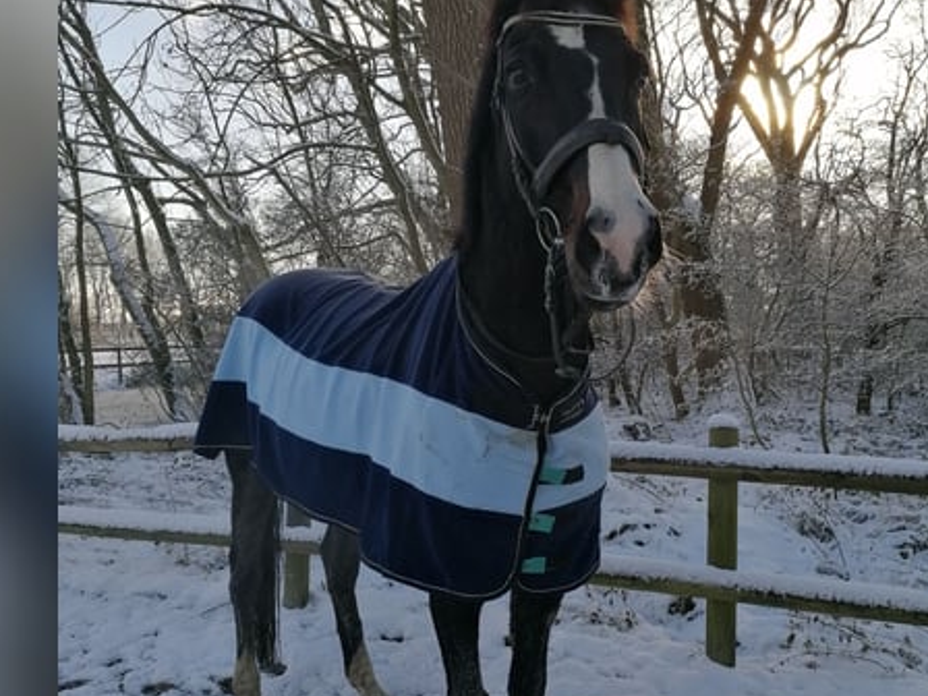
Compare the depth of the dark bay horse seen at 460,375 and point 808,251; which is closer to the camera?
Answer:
the dark bay horse seen at 460,375
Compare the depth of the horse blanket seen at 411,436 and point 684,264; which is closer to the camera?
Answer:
the horse blanket seen at 411,436
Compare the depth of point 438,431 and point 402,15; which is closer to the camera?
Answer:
point 438,431
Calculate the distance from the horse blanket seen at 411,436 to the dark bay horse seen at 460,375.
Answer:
approx. 0.16 m
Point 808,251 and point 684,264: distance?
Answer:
approx. 0.34 m
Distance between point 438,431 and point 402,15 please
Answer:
approx. 1.09 m
